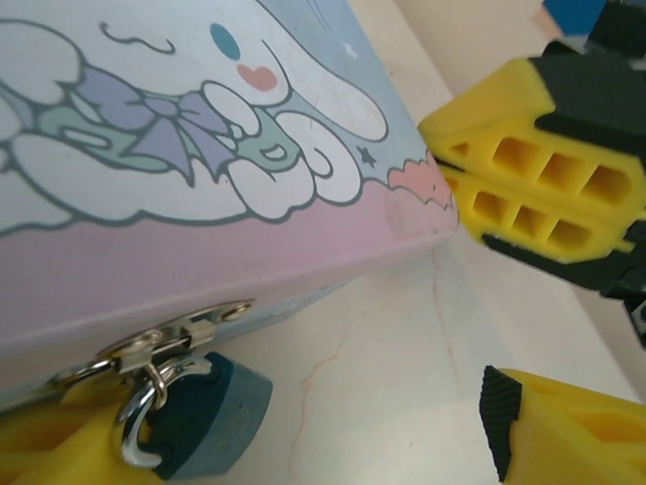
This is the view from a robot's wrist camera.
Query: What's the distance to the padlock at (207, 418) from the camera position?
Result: It's roughly 80 millimetres from the lens.
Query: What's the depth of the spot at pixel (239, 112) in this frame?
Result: Depth: 66 millimetres.
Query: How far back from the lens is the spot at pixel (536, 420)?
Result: It's about 71 millimetres away.
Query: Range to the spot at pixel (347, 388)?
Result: Looks like 155 millimetres.
